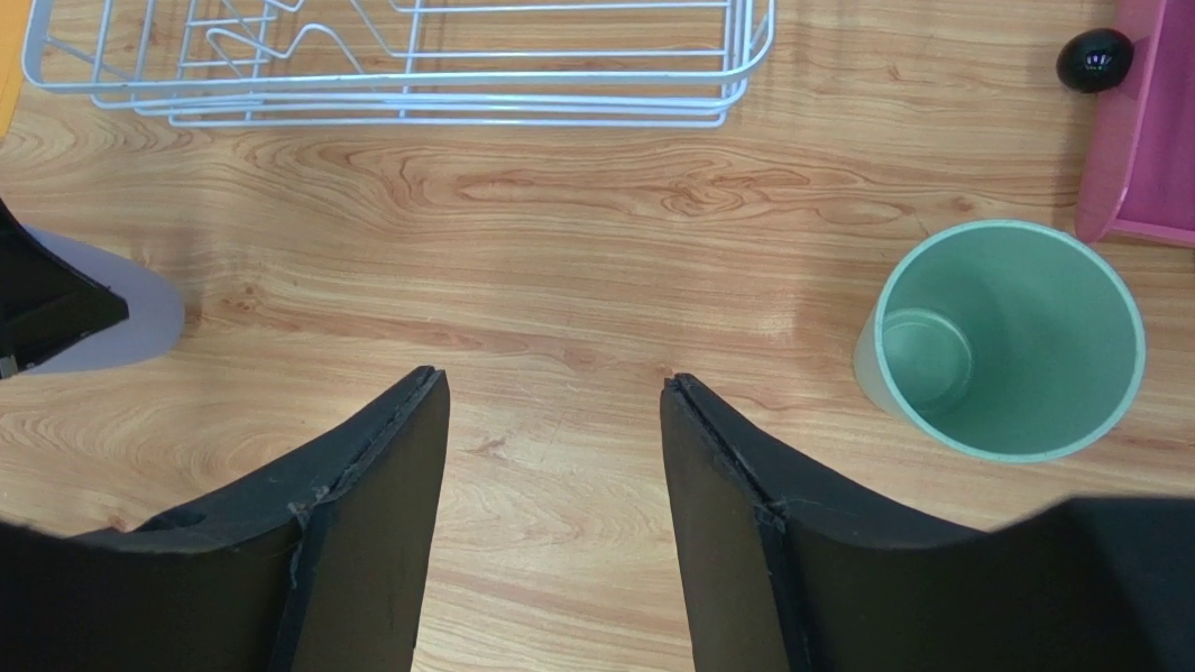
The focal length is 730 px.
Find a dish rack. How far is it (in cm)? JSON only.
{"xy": [273, 14], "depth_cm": 50.5}
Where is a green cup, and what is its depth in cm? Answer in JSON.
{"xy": [1001, 352], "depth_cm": 34.3}
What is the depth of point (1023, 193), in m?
0.380
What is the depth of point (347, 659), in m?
0.083
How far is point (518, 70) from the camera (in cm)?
45.6
